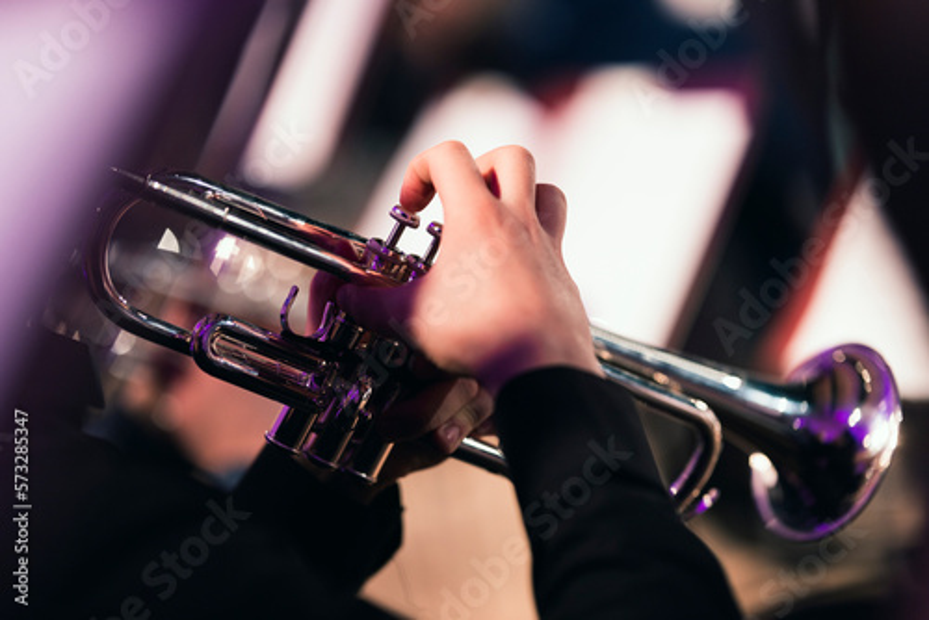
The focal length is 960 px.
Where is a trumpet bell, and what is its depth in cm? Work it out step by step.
Position in the image: (829, 446)
Endpoints: (785, 537), (874, 351)
Apparent size = sqrt((874 - 785)^2 + (537 - 351)^2) = 206 px
Real size ≈ 12.0 cm
Depth = focal length * real size / apparent size = 960 * 12.0 / 206 = 55.9 cm
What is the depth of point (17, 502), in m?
0.48
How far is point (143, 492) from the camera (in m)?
0.51
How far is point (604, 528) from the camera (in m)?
0.31
